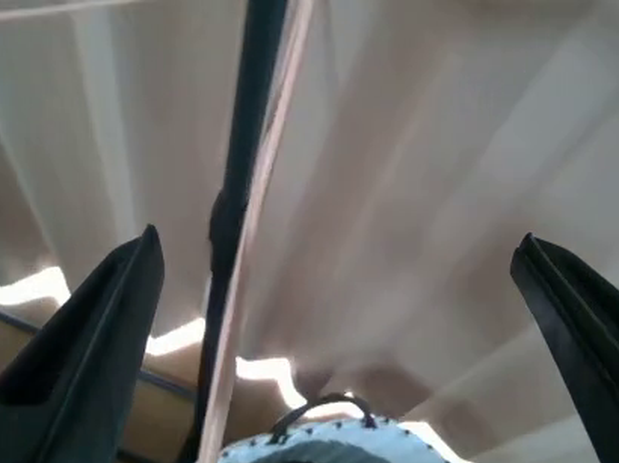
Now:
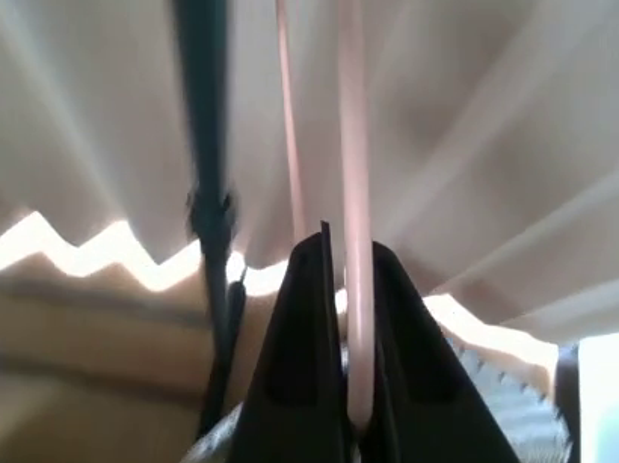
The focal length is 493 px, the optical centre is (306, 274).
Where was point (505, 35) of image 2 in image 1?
[482, 156]
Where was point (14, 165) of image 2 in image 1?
[59, 210]
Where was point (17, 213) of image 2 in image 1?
[41, 263]
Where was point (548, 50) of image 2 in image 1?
[517, 174]
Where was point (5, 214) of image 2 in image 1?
[30, 260]
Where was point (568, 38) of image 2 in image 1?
[532, 166]
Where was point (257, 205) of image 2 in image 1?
[262, 285]
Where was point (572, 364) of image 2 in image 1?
out of view
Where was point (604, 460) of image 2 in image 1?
out of view
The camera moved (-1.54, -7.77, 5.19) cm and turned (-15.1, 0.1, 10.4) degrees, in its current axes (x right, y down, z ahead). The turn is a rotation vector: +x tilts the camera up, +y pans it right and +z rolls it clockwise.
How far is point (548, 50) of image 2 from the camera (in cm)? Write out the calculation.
Match in image 1: (517, 174)
Lens distortion: small
Without the rotation = (517, 174) rotated by (15.1, -0.1, -10.4) degrees = (502, -14)
Shift in y = -14 - 50 = -64 px
Pixels from centre = -14 - 274 = -288 px
Depth = (focal length * move down - pixels from centre * move ahead) / shift = (493 * (-7.77) - (-288) * 5.19) / (-64) = (-3830.61 - (-1494.72)) / (-64) = -2335.89 / (-64) = 36.5 cm
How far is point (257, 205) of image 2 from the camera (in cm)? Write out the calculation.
Match in image 1: (262, 285)
Lens distortion: small
Without the rotation = (262, 285) rotated by (15.1, -0.1, -10.4) degrees = (251, 162)
Shift in y = 162 - 205 = -43 px
Pixels from centre = 162 - 274 = -112 px
Depth = (focal length * move down - pixels from centre * move ahead) / shift = (493 * (-7.77) - (-112) * 5.19) / (-43) = (-3830.61 - (-581.28)) / (-43) = -3249.33 / (-43) = 75.6 cm
